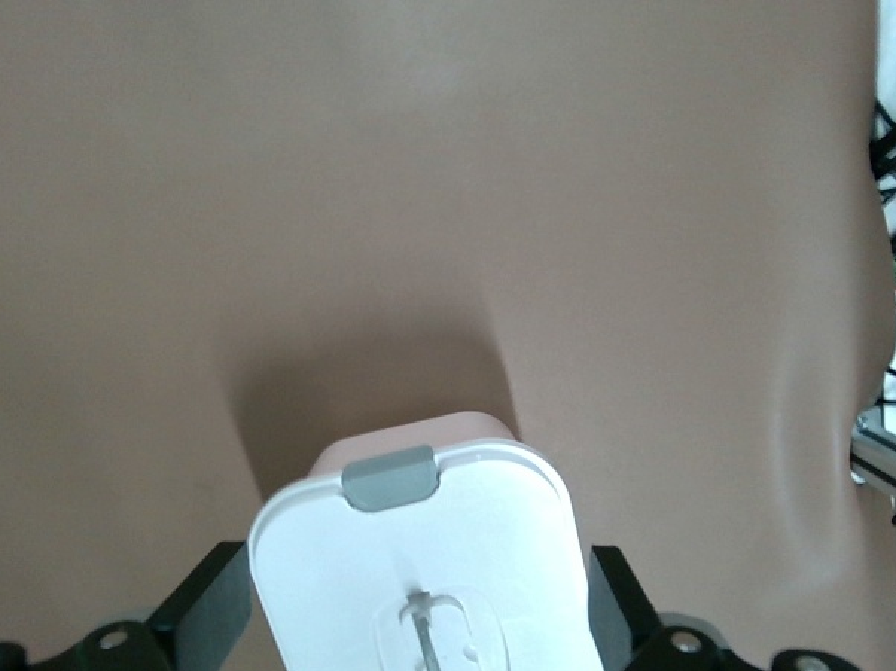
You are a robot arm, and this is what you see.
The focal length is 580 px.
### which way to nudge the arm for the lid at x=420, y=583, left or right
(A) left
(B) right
(A)

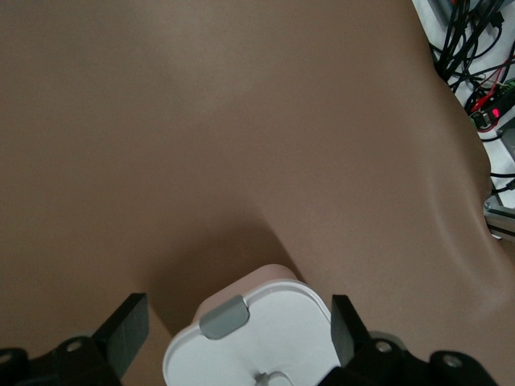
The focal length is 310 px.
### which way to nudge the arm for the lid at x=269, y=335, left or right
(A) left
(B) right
(B)

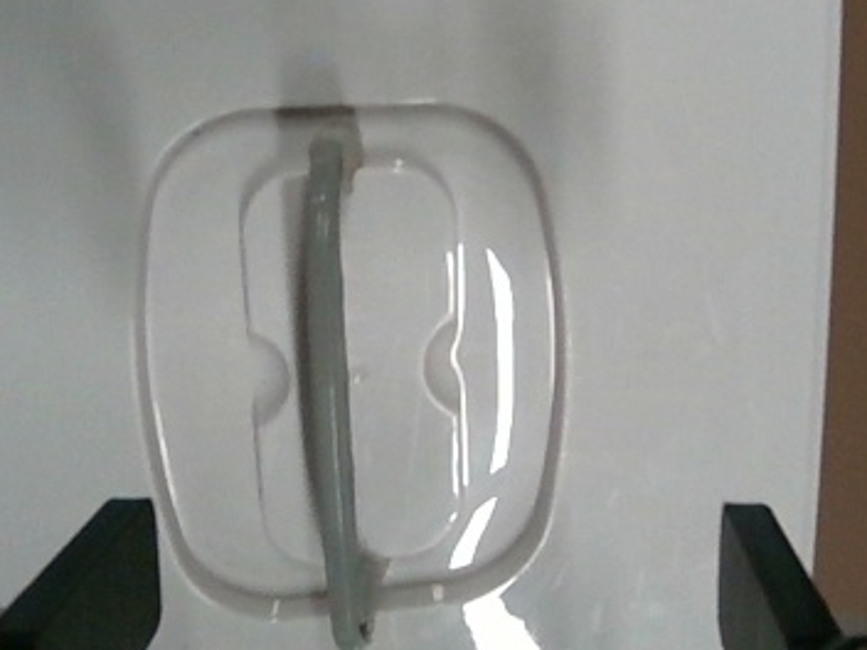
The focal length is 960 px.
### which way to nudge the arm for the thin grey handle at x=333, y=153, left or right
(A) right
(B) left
(B)

